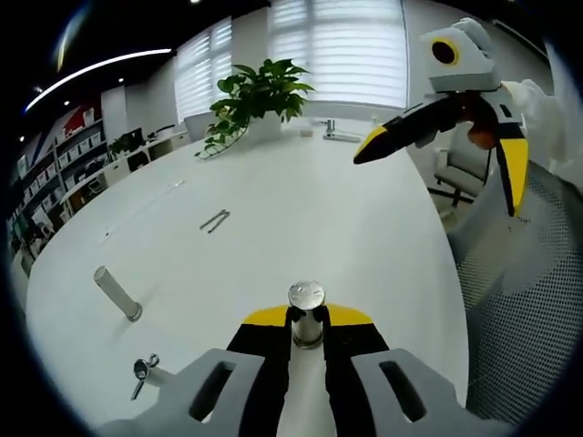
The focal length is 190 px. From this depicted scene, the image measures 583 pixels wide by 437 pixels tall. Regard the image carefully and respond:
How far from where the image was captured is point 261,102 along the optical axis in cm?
59.2

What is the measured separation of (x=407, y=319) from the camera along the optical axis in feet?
0.45

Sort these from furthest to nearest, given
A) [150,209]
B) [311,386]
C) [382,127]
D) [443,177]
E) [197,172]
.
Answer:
[443,177] → [197,172] → [150,209] → [382,127] → [311,386]

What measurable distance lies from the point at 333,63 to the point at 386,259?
2.40m

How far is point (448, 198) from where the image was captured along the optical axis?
1.84 meters

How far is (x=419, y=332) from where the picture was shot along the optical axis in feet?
0.41

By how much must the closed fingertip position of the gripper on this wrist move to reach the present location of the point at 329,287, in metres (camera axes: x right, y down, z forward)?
(0.021, 0.003, 0.059)

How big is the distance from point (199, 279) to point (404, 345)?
20.8 cm

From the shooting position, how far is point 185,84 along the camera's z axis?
8.241 feet

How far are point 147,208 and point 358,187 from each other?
17.79 inches

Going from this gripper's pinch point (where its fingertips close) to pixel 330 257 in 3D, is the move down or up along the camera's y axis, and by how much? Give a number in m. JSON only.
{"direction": "up", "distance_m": 0.020}

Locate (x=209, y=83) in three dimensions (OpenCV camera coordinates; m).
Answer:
(-1.602, -2.376, 2.373)

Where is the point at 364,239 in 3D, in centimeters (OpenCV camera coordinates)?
(7.5, 2.2, 22.8)

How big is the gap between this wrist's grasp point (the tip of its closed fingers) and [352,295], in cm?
6.5

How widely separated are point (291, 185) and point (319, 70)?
223.8 cm

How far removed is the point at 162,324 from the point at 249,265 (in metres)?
0.12

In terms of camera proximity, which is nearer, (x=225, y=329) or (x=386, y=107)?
(x=225, y=329)

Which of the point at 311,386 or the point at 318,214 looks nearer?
the point at 311,386

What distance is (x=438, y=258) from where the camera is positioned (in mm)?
191

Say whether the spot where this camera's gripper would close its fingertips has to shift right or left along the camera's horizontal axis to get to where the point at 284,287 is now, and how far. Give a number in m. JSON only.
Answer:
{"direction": "left", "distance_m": 0.022}

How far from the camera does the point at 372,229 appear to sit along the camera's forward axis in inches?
9.61

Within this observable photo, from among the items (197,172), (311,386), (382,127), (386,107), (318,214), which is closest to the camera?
(311,386)

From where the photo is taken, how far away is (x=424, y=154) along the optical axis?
71.89 inches

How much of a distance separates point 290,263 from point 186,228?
7.03 inches

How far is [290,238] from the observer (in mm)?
236

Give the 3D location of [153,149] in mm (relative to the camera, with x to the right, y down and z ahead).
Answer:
(-2742, -1323, 2545)
